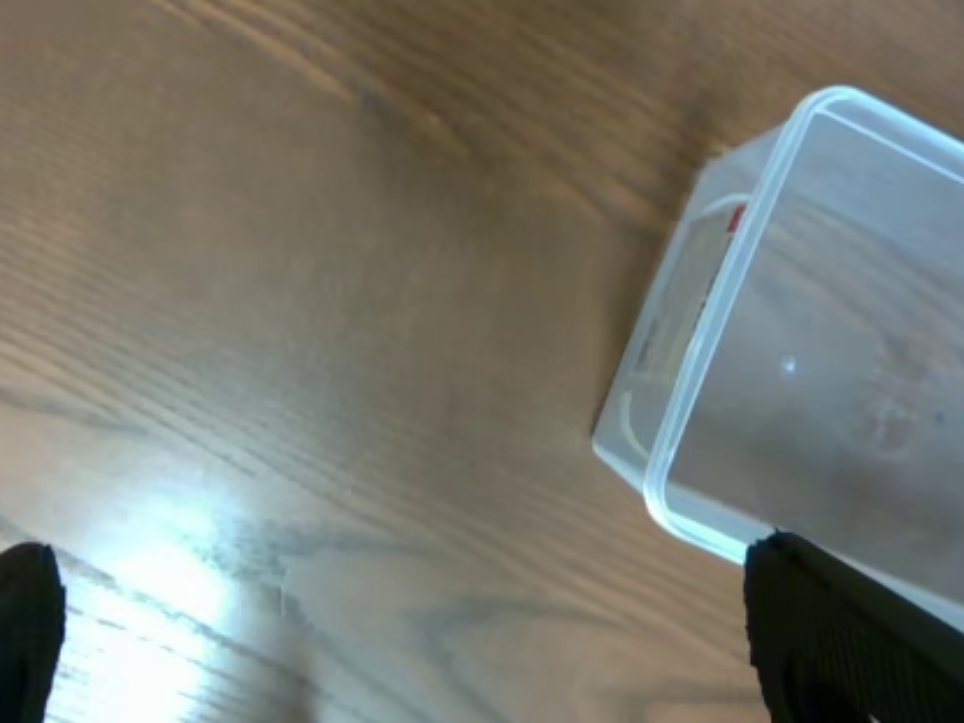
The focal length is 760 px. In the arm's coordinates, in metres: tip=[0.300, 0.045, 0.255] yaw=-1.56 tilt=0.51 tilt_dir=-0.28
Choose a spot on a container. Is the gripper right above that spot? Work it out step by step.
Container: at (893, 398)
Going straight down, the gripper lands at: (338, 390)
Offset right in the picture ≈ 0.291 m
Offset up in the picture ≈ -0.005 m
Picture right, in the arm's axes = (cos(yaw), sin(yaw)) = (cos(-1.56), sin(-1.56)) = (0.011, -1.000)
Picture up, in the arm's axes = (-sin(yaw), cos(yaw)) = (1.000, 0.011)
Move = offset right × picture right + offset up × picture up = 0.291 × (0.011, -1.000) + (-0.005) × (1.000, 0.011) = (-0.002, -0.291) m
Goal = tip + move = (0.300, 0.045) + (-0.002, -0.291) = (0.298, -0.246) m
Distance to move = √((-0.002)² + (-0.291)²) = 0.291 m
Lined up (within 0.02 m)? 0.291 ≥ 0.02, so no
